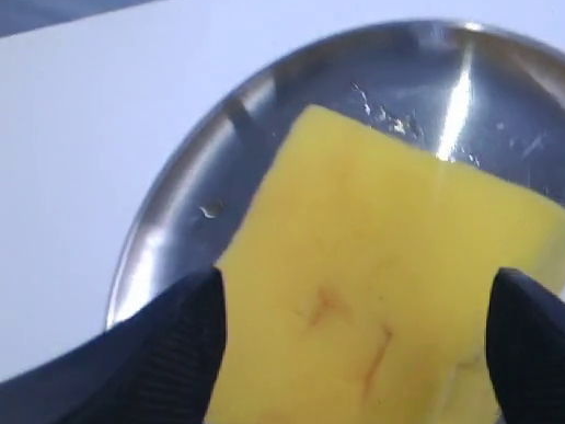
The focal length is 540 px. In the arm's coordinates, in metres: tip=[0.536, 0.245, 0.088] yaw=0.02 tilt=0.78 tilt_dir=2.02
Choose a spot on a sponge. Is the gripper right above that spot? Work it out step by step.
Sponge: at (383, 260)
Where the gripper would land: (408, 344)
Offset right in the image ≈ -0.007 m
Offset up in the image ≈ 0.026 m
Image right, in the arm's axes = (cos(yaw), sin(yaw)) = (cos(0.02), sin(0.02)) = (1.000, 0.020)
Image up, in the arm's axes = (-sin(yaw), cos(yaw)) = (-0.020, 1.000)
Move = offset right × image right + offset up × image up = -0.007 × (1.000, 0.020) + 0.026 × (-0.020, 1.000) = (-0.008, 0.026) m
Goal = tip + move = (0.536, 0.245) + (-0.008, 0.026) = (0.528, 0.271) m
Length of the move = √((-0.008)² + 0.026²) = 0.027 m
Lined up (within 0.02 m)? 0.027 ≥ 0.02, so no
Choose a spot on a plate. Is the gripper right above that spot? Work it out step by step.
Plate: at (165, 227)
Where the gripper would land: (408, 344)
Offset right in the image ≈ -0.141 m
Offset up in the image ≈ 0.061 m
Image right, in the arm's axes = (cos(yaw), sin(yaw)) = (cos(0.02), sin(0.02)) = (1.000, 0.020)
Image up, in the arm's axes = (-sin(yaw), cos(yaw)) = (-0.020, 1.000)
Move = offset right × image right + offset up × image up = -0.141 × (1.000, 0.020) + 0.061 × (-0.020, 1.000) = (-0.142, 0.058) m
Goal = tip + move = (0.536, 0.245) + (-0.142, 0.058) = (0.394, 0.303) m
Length of the move = √((-0.142)² + 0.058²) = 0.153 m
Lined up (within 0.02 m)? 0.153 ≥ 0.02, so no
